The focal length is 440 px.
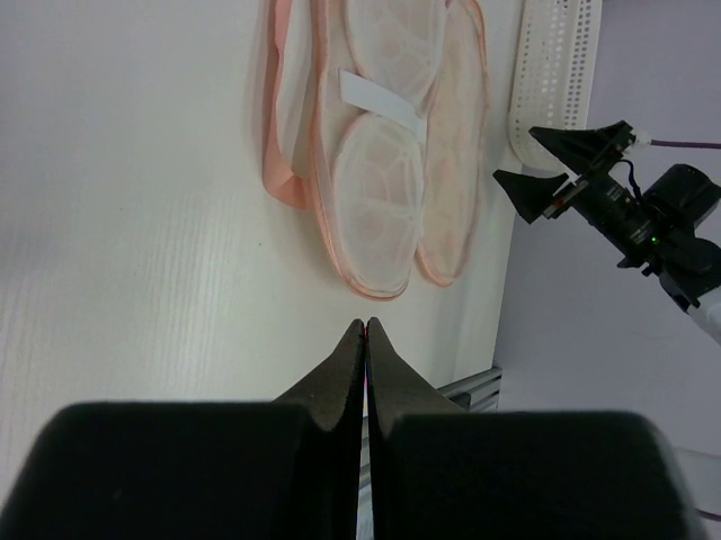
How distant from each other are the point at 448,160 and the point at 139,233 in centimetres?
35.1

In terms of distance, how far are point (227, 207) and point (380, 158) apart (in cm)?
13.0

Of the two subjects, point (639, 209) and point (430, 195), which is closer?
point (430, 195)

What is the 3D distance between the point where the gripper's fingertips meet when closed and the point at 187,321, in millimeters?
135

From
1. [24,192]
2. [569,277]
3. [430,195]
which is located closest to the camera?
[24,192]

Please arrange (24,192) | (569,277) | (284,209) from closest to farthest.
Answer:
(24,192)
(284,209)
(569,277)

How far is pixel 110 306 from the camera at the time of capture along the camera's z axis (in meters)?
0.21

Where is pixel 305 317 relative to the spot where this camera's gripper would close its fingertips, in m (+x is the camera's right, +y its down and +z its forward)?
(-0.044, 0.015, 0.180)

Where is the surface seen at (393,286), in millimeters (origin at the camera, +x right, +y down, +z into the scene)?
(23, 12, 368)

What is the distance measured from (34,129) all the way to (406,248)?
10.68 inches

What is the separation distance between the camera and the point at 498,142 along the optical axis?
0.65m

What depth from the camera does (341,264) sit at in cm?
30.1

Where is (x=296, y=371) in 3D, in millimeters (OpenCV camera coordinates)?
(-52, 74, 329)

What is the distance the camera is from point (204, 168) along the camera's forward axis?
237 mm

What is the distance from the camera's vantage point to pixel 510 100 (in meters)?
0.67

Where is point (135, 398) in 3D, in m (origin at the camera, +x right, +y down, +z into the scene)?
(-0.118, 0.065, 0.223)

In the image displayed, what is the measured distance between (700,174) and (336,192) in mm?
440

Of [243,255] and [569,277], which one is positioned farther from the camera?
[569,277]

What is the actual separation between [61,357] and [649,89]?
917 mm

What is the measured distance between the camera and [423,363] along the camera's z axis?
527 mm

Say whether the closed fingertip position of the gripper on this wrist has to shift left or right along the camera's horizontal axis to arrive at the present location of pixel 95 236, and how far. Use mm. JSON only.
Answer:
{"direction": "left", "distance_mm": 120}

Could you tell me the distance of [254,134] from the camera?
0.862 ft

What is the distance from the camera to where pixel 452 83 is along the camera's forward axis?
0.47 metres

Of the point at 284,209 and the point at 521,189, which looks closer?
the point at 284,209

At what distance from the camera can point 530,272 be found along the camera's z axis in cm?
83.4

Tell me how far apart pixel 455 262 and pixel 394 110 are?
0.24 m

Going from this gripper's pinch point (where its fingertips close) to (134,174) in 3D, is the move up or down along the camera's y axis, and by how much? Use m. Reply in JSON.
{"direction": "up", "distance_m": 0.065}
